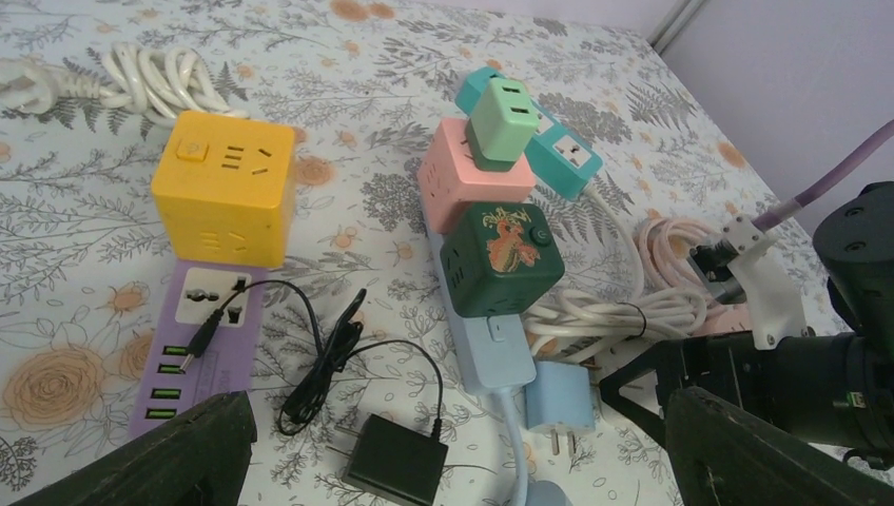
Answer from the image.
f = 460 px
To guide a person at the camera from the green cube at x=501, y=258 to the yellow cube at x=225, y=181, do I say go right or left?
left
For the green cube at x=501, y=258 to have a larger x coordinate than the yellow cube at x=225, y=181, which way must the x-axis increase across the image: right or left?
right
